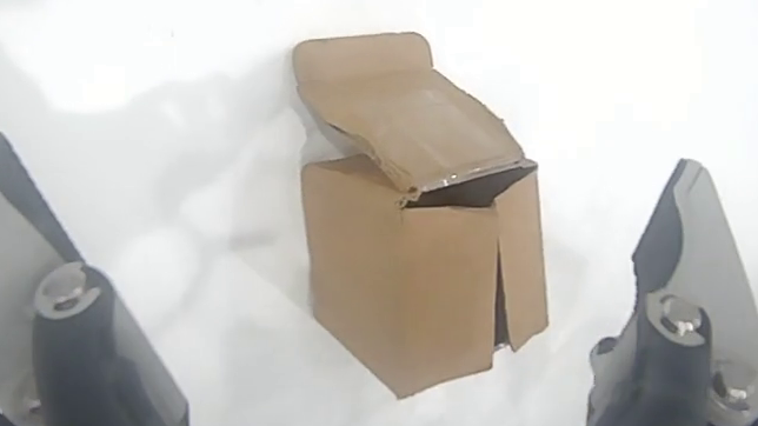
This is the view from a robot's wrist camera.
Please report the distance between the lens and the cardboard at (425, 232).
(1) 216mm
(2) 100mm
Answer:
1
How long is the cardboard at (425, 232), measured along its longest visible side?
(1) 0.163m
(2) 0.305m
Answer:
1
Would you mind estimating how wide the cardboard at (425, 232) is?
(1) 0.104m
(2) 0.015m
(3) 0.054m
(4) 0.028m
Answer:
1
